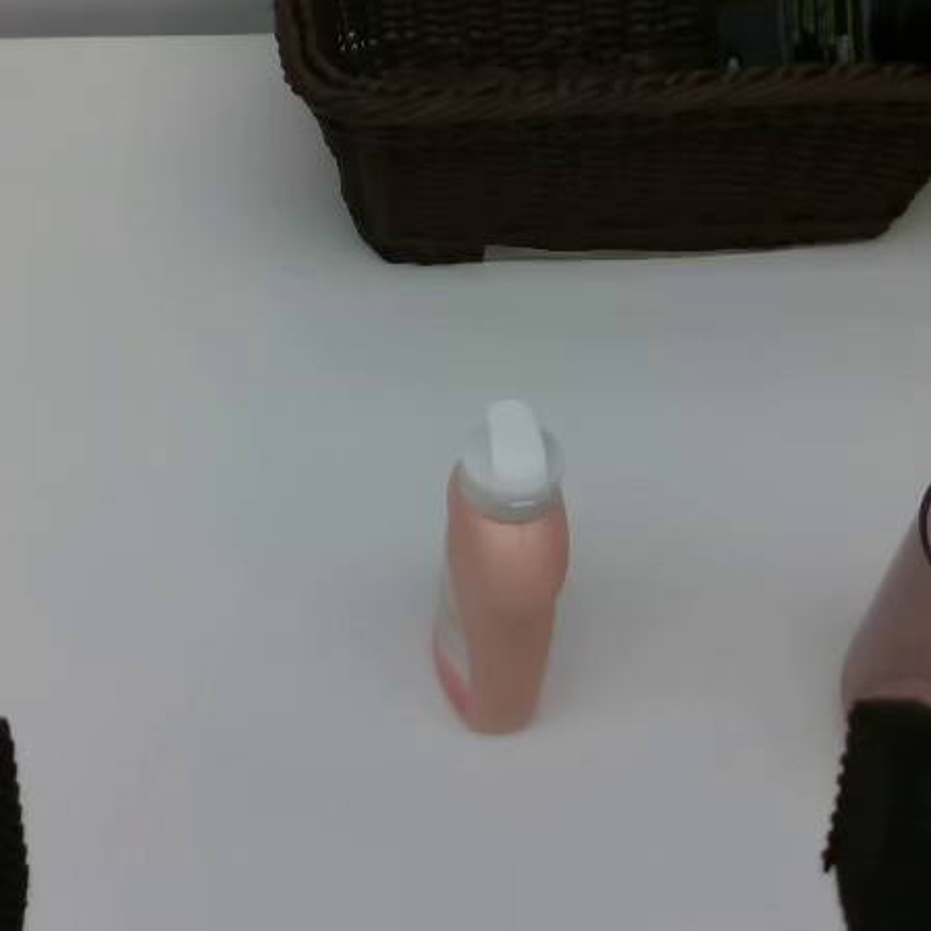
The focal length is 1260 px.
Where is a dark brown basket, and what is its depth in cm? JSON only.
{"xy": [518, 90], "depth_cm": 45.0}
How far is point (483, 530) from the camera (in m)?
0.339
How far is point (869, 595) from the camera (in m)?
0.440
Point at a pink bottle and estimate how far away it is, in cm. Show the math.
Pixel: (503, 576)
Endpoints: (447, 562), (565, 573)
Span in the image = √((565 − 447)² + (573 − 562)²) = 119 px
True span ≈ 3.4 cm
Distance = focal length × true span / span in the image = 1260 × 3.4 / 119 = 36.0 cm
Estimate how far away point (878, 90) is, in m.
0.451
